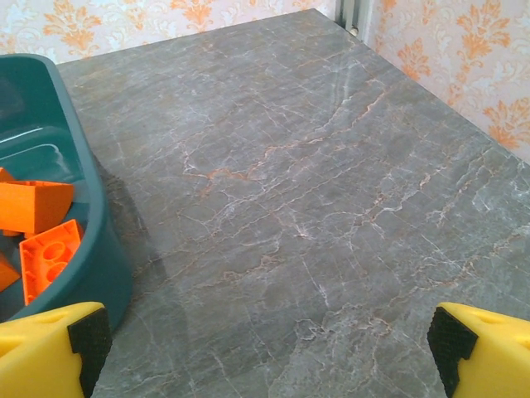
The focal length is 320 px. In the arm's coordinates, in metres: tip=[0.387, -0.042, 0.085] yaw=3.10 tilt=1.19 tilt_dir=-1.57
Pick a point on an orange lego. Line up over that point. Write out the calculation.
Orange lego: at (46, 252)
Where the gripper would land: (284, 379)
Offset right in the image ≈ -0.133 m
Offset up in the image ≈ 0.062 m
Image right, in the arm's axes = (cos(yaw), sin(yaw)) = (cos(3.10), sin(3.10)) = (-0.999, 0.042)
Image up, in the arm's axes = (-sin(yaw), cos(yaw)) = (-0.042, -0.999)
Move = offset right × image right + offset up × image up = -0.133 × (-0.999, 0.042) + 0.062 × (-0.042, -0.999) = (0.130, -0.068) m
Target = tip + move = (0.387, -0.042) + (0.130, -0.068) = (0.517, -0.110) m
Length of the move = √(0.130² + (-0.068)²) = 0.147 m
Lined up already (within 0.02 m)? 0.147 ≥ 0.02, so no
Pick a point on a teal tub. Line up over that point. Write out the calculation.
Teal tub: at (43, 143)
Where the gripper would land: (284, 379)
Offset right in the image ≈ -0.196 m
Offset up in the image ≈ 0.176 m
Image right, in the arm's axes = (cos(yaw), sin(yaw)) = (cos(3.10), sin(3.10)) = (-0.999, 0.042)
Image up, in the arm's axes = (-sin(yaw), cos(yaw)) = (-0.042, -0.999)
Move = offset right × image right + offset up × image up = -0.196 × (-0.999, 0.042) + 0.176 × (-0.042, -0.999) = (0.188, -0.184) m
Target = tip + move = (0.387, -0.042) + (0.188, -0.184) = (0.575, -0.226) m
Length of the move = √(0.188² + (-0.184)²) = 0.263 m
Lined up already (within 0.02 m)? 0.263 ≥ 0.02, so no
